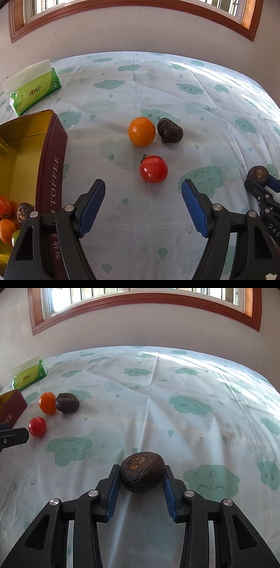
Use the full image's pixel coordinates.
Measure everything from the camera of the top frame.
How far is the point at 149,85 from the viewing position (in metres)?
0.27

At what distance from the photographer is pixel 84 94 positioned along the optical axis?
0.25m

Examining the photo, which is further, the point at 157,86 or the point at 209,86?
the point at 209,86

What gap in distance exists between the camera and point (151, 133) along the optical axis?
16.0 centimetres

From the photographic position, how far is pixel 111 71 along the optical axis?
1.020 feet

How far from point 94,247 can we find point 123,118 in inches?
7.28

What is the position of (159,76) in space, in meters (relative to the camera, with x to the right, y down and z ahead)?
(0.049, -0.161, 0.305)

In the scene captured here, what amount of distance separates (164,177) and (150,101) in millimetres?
150

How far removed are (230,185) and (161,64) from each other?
0.37 metres

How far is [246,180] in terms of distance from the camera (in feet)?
0.47

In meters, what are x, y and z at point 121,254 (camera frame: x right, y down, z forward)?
(-0.021, 0.118, 0.099)

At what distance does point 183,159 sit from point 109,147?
0.10 metres

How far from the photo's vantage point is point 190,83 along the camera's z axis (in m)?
0.30

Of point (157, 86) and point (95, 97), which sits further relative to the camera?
point (157, 86)

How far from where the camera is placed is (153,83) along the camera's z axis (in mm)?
280

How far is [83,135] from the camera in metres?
0.19

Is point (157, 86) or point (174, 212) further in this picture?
point (157, 86)
